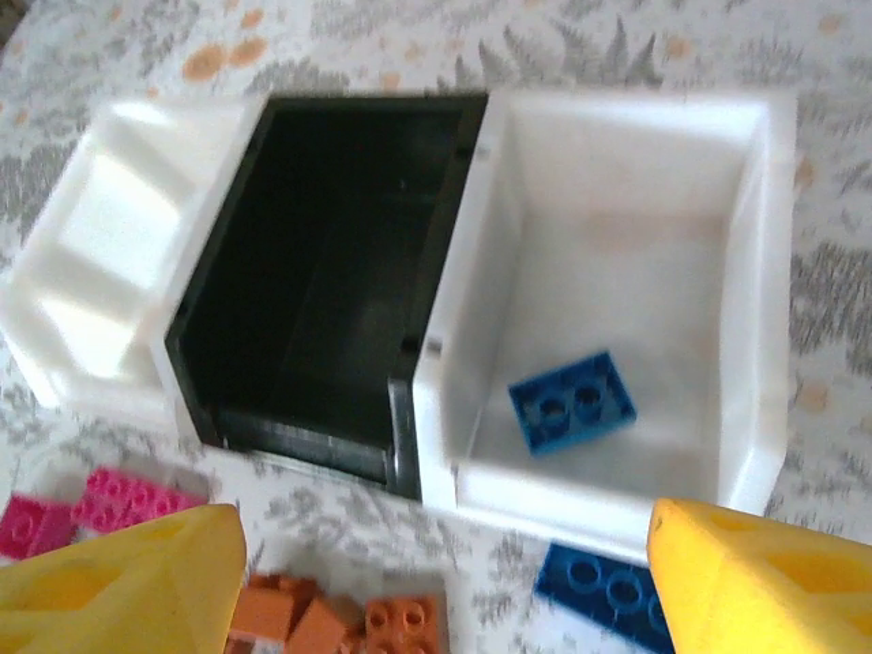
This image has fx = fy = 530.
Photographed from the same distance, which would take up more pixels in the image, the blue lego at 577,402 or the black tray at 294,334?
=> the black tray
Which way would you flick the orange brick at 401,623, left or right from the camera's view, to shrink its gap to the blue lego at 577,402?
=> right
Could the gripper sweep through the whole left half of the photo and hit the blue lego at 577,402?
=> no
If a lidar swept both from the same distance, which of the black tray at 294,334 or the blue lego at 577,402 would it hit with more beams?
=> the black tray
